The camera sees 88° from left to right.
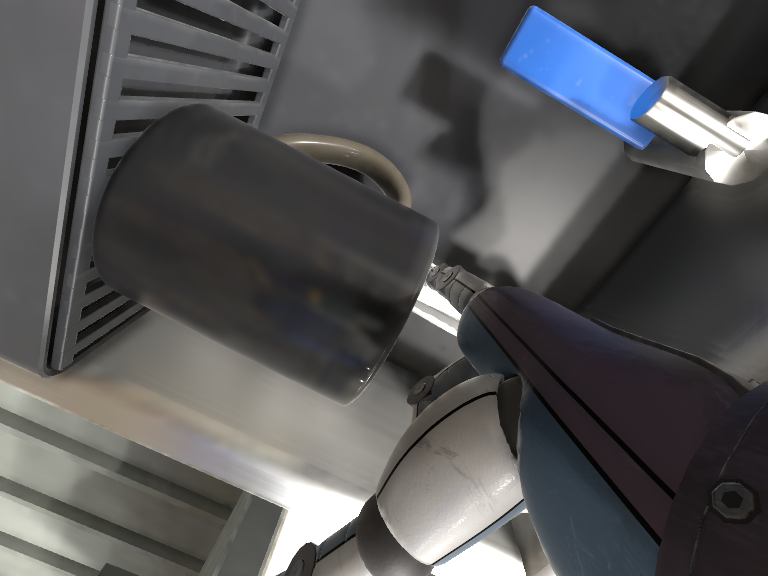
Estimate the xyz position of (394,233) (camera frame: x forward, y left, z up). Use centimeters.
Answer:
(12.5, -0.3, 1.7)

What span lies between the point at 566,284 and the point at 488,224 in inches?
2.27

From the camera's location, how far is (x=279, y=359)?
0.13 meters

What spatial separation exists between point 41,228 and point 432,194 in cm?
16.2

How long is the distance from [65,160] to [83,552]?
133.8 centimetres

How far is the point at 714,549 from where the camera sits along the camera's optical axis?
0.04m

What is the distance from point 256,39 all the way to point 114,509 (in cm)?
111.8

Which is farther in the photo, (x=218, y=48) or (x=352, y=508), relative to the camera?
(x=352, y=508)

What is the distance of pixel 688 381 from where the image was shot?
0.180 ft

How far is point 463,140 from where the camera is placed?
0.653 feet

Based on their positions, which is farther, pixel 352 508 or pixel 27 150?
pixel 352 508

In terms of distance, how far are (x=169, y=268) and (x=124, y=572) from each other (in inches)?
26.03

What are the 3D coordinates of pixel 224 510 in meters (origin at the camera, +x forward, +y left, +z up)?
(0.859, 0.347, -0.484)

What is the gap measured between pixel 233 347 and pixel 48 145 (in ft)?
0.24

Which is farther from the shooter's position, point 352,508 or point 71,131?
point 352,508

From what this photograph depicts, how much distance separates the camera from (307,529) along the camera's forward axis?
629mm

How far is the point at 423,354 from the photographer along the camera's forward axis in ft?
0.83

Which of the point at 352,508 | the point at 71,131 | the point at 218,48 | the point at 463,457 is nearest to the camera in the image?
the point at 463,457

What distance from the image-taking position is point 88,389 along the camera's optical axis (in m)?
0.16

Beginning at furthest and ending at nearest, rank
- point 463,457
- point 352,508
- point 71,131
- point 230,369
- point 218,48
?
point 230,369 → point 352,508 → point 218,48 → point 71,131 → point 463,457

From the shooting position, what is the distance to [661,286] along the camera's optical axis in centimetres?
17.9

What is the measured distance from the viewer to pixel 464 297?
0.420 ft

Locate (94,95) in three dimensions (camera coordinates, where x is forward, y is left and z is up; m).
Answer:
(0.099, 0.072, 0.048)
